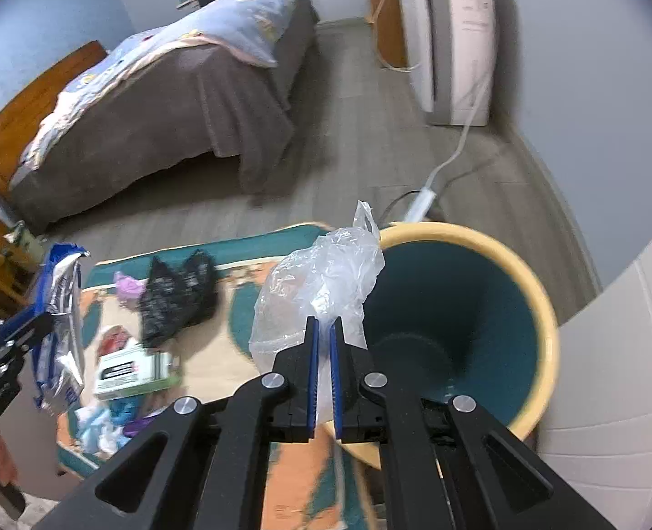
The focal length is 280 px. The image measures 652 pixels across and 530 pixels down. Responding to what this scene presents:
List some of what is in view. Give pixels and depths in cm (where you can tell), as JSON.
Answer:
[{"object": "flimsy clear bag", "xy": [319, 280]}, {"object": "bin", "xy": [548, 343], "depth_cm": 20.5}]

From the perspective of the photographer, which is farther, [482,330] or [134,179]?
[134,179]

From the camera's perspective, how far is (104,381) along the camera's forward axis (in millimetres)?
256

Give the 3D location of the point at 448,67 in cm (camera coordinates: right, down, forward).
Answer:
(37.3, -59.5, 63.4)

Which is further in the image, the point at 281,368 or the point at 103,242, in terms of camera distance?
the point at 103,242

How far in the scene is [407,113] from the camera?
2.927 ft

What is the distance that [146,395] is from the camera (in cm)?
28.1

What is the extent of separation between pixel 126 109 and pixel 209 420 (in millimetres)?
957

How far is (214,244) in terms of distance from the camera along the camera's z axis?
38.9 cm

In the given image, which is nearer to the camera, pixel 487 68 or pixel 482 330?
pixel 482 330

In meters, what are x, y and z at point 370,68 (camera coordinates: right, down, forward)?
(0.238, -1.048, 1.216)

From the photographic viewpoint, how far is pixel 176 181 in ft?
3.146

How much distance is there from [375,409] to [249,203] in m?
0.785

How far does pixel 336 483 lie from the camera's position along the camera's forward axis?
214mm

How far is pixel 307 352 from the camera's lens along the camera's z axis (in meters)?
0.096

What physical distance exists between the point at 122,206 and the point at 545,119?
1.571 m

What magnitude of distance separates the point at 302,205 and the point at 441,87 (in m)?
0.588

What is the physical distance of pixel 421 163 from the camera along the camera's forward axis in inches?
28.95
